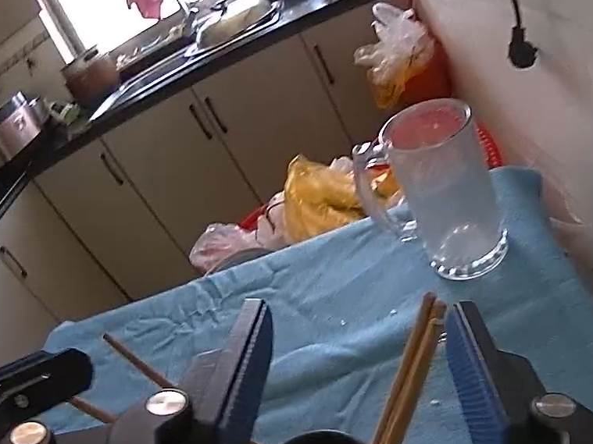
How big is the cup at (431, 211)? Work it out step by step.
Real size ~ 16.7 cm
Edge pixels: (402, 110), (451, 279)
Size in pixels = sqrt((451 - 402)**2 + (279 - 110)**2) = 176 px
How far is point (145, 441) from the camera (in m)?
0.065
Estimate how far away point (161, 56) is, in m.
1.789
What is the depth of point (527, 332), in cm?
36.1
